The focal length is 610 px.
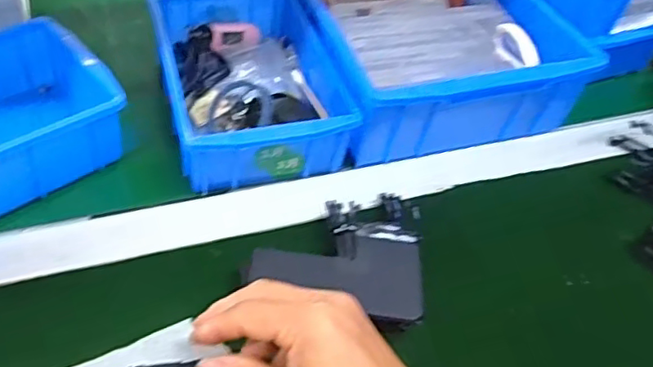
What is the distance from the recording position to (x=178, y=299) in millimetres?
398

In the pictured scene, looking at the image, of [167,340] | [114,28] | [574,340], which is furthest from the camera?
[114,28]

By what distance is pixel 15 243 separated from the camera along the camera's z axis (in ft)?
1.33

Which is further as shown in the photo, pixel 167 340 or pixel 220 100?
pixel 220 100

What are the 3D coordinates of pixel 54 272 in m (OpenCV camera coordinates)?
(-0.184, 0.060, 0.396)

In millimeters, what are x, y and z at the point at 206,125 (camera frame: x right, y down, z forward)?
(-98, -47, 485)

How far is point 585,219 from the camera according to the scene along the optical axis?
1.650 feet

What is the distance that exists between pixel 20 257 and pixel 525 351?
13.59 inches

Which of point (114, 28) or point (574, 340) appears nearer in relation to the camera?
point (574, 340)

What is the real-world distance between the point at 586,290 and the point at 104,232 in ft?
1.12

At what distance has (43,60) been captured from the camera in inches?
19.16

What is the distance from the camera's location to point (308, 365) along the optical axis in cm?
29.4

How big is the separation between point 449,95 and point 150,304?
0.26 metres

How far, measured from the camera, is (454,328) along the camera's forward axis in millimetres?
445

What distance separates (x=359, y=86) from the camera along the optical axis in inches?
18.07

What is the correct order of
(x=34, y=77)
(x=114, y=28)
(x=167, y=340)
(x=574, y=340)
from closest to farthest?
1. (x=167, y=340)
2. (x=574, y=340)
3. (x=34, y=77)
4. (x=114, y=28)

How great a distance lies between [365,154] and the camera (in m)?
0.50

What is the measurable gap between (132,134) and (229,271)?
22.3 cm

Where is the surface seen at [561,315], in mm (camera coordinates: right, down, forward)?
(157, 89, 439)

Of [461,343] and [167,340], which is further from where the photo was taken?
[461,343]

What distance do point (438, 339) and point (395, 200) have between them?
10.3 centimetres

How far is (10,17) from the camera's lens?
1.743 feet

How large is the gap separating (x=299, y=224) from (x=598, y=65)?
0.872 feet
